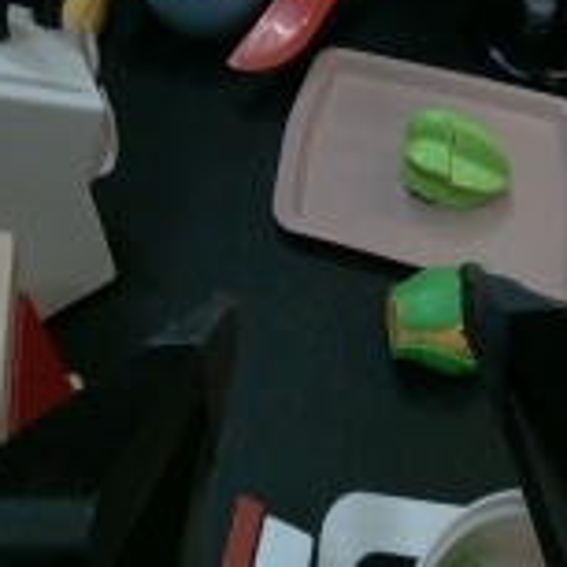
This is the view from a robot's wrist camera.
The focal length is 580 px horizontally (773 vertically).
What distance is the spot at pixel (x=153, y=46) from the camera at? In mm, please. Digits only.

517

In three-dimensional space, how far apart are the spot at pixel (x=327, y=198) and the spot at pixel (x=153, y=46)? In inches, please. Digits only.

7.9

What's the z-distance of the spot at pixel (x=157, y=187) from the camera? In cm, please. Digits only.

44.8

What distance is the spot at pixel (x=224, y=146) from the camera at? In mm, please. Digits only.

465

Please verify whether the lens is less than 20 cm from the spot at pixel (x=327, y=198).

Nope

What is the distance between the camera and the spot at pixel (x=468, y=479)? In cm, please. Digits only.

34.3

